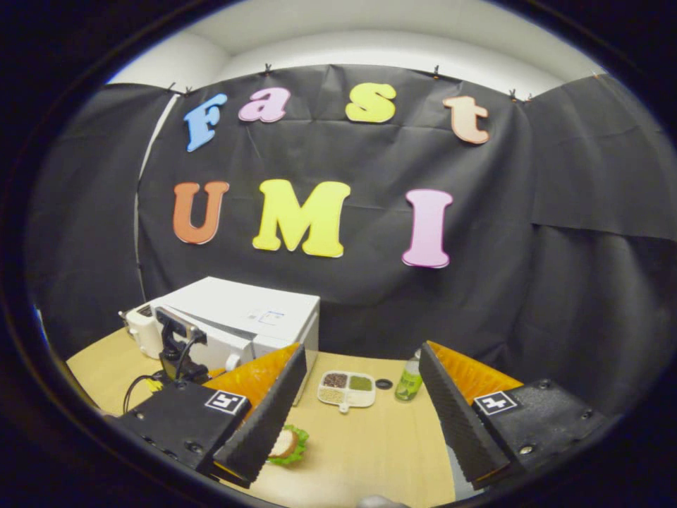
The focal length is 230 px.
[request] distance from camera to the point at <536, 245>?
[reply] ~61 cm
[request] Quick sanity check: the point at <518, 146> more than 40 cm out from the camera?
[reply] yep
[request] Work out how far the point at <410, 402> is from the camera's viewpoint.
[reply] ~47 cm
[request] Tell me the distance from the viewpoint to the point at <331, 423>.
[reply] ~40 cm
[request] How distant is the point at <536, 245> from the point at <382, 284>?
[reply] ~64 cm
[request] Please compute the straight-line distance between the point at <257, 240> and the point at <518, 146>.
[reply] ~117 cm
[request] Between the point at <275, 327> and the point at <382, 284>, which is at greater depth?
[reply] the point at <382, 284>
